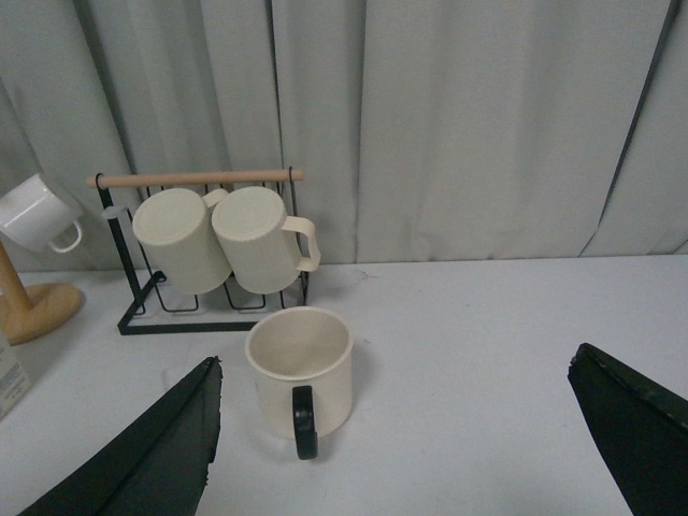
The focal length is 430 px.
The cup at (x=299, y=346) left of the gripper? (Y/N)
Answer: Y.
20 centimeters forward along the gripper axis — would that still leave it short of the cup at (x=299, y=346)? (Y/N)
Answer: Y.
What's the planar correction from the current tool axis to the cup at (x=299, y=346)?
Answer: 5.6 centimeters to the left / 22.7 centimeters down.
